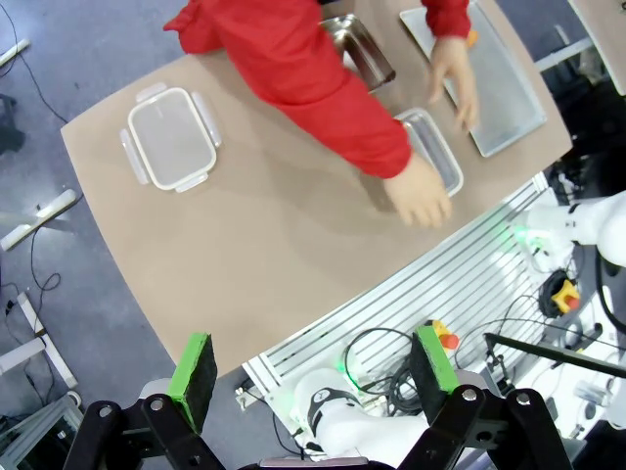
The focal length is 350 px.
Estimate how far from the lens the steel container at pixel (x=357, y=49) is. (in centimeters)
about 69.4 cm

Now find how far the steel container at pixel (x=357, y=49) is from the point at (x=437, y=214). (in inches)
about 15.9 in

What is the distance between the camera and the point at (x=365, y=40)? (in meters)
about 0.671 m

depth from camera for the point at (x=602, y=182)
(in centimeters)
about 181.8 cm

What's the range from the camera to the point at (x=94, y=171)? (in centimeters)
about 59.1 cm

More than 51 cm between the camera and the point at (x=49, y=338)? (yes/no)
yes

